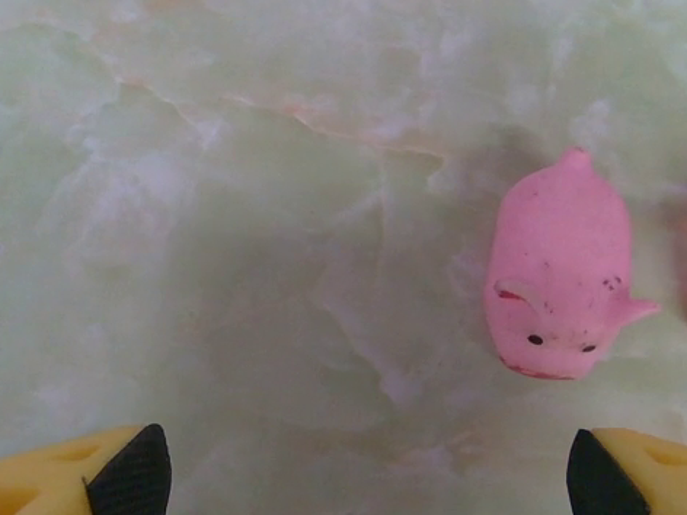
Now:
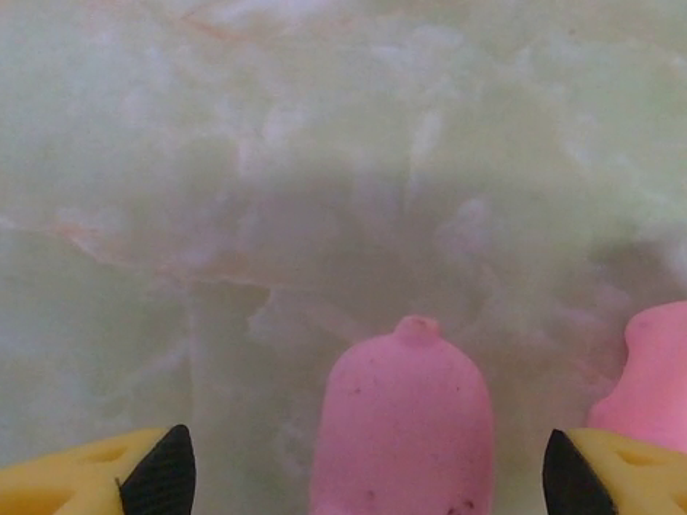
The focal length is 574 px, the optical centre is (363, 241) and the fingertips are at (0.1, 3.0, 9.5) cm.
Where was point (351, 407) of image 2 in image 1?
[530, 205]
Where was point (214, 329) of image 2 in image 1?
[400, 184]
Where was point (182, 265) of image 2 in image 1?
[377, 137]
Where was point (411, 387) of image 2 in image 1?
[575, 191]
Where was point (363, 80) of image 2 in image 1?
[514, 14]
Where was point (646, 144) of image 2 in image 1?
out of view
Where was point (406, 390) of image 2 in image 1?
[572, 193]
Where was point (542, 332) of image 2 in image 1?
[655, 201]
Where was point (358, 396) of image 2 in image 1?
[535, 197]
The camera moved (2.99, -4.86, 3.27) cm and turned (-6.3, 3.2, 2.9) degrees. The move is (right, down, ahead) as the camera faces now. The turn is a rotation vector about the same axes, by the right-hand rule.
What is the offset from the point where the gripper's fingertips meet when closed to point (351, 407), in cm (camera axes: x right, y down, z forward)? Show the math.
Same point in image 1: (530, 205)
Lens distortion: small
Corrected for the turn = (530, 205) rotated by (6.3, -3.2, -2.9) degrees = (494, 134)
Disparity in y = 134 - 407 = -273 px
Pixels from centre = 134 - 241 = -107 px
Depth = (focal length × move down - pixels from centre × move ahead) / disparity = (574 × (-4.86) - (-107) × 3.27) / (-273) = (-2789.64 - (-349.89)) / (-273) = -2439.75 / (-273) = 8.9 cm
Right of the camera = (x - centre x) × depth / focal length = (351 - 363) × 8.9 / 574 = -0.2 cm
Down from the camera = (y - centre y) × depth / focal length = (407 - 241) × 8.9 / 574 = 2.6 cm
Offset = (right, down, depth) - fingertips = (-0.2, 2.6, 8.9) - (0.1, 3.0, 9.5) = (-0.3, -0.4, -0.6) cm
Between the fingers? yes
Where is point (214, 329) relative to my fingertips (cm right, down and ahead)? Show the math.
Same point in image 1: (400, 184)
Lens distortion: small
Corrected for the turn = (400, 184) rotated by (6.3, -3.2, -2.9) degrees = (364, 118)
Disparity in y = 118 - 329 = -211 px
Pixels from centre = 118 - 241 = -123 px
Depth = (focal length × move down - pixels from centre × move ahead) / disparity = (574 × (-4.86) - (-123) × 3.27) / (-211) = (-2789.64 - (-402.21)) / (-211) = -2387.43 / (-211) = 11.3 cm
Right of the camera = (x - centre x) × depth / focal length = (214 - 363) × 11.3 / 574 = -2.9 cm
Down from the camera = (y - centre y) × depth / focal length = (329 - 241) × 11.3 / 574 = 1.7 cm
Offset = (right, down, depth) - fingertips = (-2.9, 1.7, 11.3) - (0.1, 3.0, 9.5) = (-3.0, -1.3, 1.8) cm
Between the fingers? no
